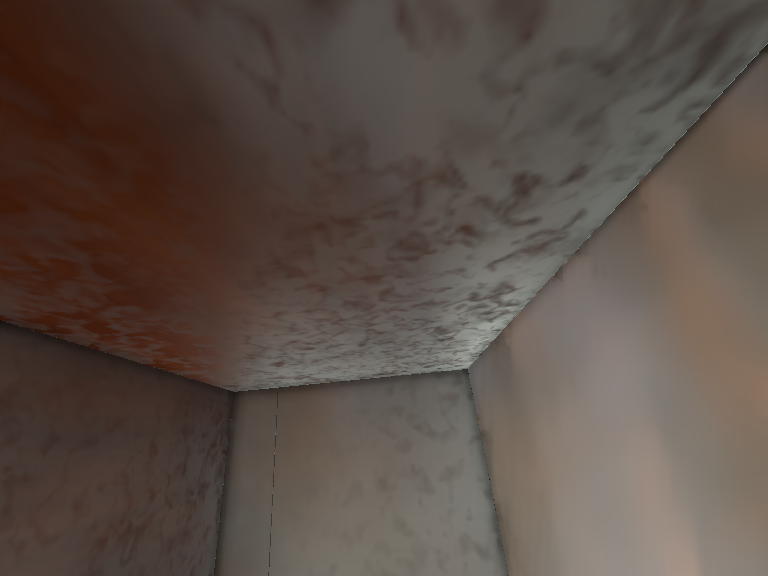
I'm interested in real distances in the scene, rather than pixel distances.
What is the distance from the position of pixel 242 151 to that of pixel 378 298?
0.23m

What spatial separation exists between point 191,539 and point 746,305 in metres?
0.87

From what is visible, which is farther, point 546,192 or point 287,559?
point 287,559

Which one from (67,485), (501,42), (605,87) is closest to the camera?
(501,42)

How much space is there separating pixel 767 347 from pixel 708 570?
6.51 inches

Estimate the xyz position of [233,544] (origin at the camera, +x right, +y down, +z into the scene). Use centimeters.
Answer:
(-33.1, 56.4, 71.3)

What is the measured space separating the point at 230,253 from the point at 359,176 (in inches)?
5.49

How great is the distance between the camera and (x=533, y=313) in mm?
439

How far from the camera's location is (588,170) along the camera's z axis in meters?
0.23

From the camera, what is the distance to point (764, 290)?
0.17 m

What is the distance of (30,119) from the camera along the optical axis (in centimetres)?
15.8

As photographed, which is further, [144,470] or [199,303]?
[144,470]

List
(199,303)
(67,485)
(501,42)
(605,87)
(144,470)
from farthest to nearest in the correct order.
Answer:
(144,470), (67,485), (199,303), (605,87), (501,42)

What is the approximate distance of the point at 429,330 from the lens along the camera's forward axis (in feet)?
1.71

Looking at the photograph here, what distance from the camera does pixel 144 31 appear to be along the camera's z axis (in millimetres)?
131

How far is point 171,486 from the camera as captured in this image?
0.59 meters

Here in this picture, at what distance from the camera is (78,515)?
1.373ft

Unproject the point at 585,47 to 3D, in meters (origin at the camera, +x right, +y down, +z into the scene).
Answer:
(0.094, -0.112, 0.151)

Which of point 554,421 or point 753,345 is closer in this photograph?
point 753,345

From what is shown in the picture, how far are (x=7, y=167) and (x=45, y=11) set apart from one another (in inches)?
4.28

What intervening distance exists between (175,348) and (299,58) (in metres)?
0.48

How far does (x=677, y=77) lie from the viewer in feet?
0.55

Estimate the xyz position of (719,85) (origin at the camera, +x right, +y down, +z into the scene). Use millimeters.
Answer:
(181, -109, 175)
